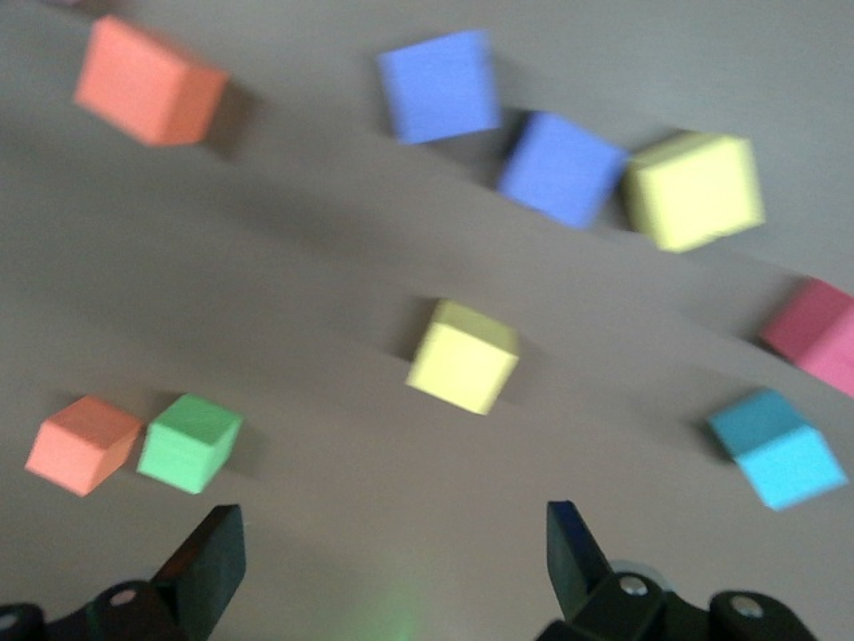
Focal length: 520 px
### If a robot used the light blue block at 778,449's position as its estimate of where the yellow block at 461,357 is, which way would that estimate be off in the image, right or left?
right

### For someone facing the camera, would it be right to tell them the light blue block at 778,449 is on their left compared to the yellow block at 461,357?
yes

